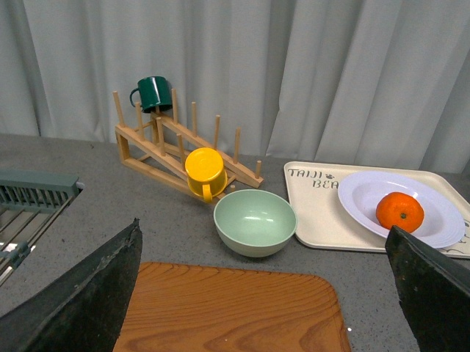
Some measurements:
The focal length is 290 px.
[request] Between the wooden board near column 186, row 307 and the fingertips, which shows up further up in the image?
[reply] the fingertips
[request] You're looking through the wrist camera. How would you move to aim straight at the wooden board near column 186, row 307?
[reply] 7.3 cm left and 27.1 cm down
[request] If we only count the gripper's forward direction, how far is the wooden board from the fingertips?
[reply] 17.0 cm
